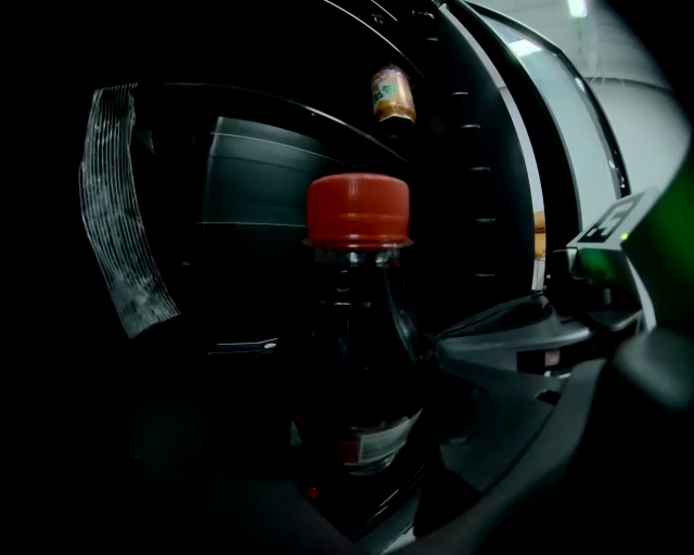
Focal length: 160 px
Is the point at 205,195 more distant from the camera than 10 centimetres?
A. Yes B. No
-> A. Yes
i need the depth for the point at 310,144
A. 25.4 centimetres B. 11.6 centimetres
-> A. 25.4 centimetres
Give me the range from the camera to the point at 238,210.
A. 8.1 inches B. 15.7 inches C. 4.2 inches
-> A. 8.1 inches
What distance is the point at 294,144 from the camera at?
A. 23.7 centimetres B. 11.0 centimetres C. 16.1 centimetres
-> A. 23.7 centimetres
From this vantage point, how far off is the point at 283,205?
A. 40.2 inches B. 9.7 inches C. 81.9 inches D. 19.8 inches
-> B. 9.7 inches
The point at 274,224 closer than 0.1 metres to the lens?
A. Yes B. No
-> B. No
